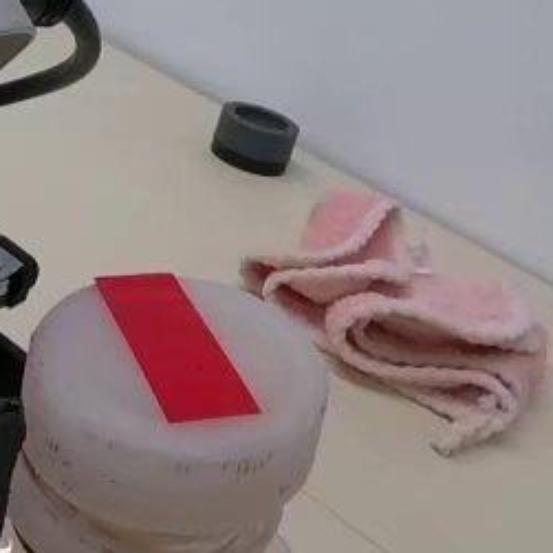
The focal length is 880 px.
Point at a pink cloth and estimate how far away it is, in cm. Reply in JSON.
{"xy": [457, 344], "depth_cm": 47.3}
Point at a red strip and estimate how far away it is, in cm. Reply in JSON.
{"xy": [192, 377], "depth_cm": 10.9}
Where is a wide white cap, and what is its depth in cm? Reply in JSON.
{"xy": [148, 510], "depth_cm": 10.3}
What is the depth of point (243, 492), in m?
0.110
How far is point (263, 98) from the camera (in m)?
0.766
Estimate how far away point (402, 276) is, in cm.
49.0
